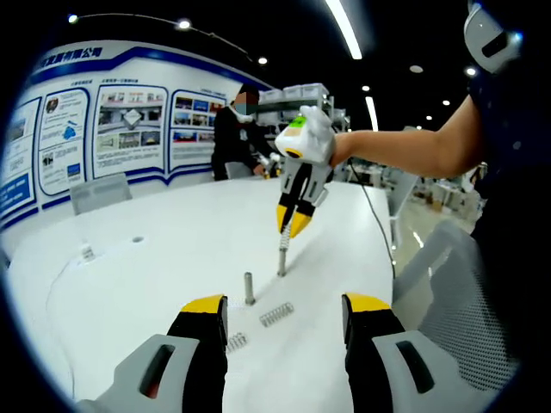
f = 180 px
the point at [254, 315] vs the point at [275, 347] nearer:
point at [275, 347]
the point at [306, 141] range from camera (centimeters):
22.6
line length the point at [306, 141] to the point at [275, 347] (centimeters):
27.0
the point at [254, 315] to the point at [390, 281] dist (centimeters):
27.4
